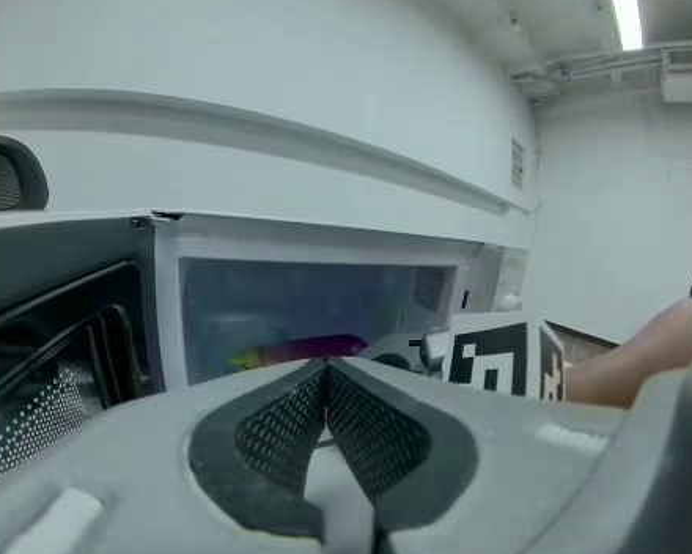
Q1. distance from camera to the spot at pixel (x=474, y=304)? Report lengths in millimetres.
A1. 292 mm

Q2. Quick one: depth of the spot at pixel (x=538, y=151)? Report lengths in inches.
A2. 101.3 in

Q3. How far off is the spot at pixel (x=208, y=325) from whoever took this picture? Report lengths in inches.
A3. 15.2 in

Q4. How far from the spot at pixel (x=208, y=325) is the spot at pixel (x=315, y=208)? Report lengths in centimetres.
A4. 107.2 cm

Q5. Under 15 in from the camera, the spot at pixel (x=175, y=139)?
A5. no

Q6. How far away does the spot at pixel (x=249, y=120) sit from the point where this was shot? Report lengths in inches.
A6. 38.5 in

